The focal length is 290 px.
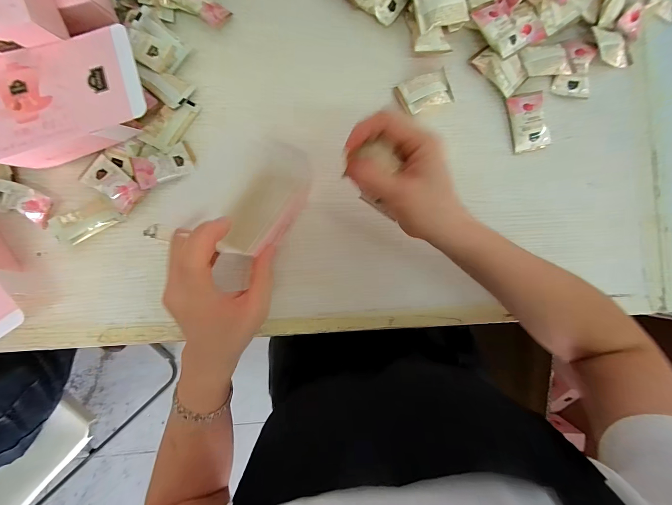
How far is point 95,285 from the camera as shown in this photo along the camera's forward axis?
0.305 meters

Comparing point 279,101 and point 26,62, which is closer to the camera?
point 26,62

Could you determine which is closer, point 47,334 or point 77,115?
point 77,115

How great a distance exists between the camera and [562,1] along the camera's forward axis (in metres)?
0.332

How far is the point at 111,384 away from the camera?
1008mm

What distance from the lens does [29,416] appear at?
20.45 inches

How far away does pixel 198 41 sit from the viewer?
323 mm

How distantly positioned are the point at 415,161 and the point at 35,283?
0.397 m

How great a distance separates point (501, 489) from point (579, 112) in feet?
1.385

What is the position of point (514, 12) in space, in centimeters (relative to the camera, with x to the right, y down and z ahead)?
(21.3, -28.4, 34.1)

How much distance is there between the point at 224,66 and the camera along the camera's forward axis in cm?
33.2

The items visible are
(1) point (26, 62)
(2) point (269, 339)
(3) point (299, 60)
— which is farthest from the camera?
(2) point (269, 339)

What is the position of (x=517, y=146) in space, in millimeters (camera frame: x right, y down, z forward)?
(220, -128, 348)

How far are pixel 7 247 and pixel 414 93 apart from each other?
0.466 metres

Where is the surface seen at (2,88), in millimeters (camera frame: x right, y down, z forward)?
(-296, -146, 255)

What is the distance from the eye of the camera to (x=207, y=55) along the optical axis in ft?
1.071

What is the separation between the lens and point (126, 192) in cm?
30.4

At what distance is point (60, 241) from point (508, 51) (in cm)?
53.4

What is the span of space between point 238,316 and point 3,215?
0.287 meters

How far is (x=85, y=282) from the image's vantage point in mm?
304

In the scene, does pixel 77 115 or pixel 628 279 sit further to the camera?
pixel 628 279

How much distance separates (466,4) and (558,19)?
0.119 m

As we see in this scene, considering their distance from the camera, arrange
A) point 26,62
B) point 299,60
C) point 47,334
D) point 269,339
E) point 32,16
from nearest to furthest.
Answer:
point 32,16
point 26,62
point 47,334
point 299,60
point 269,339
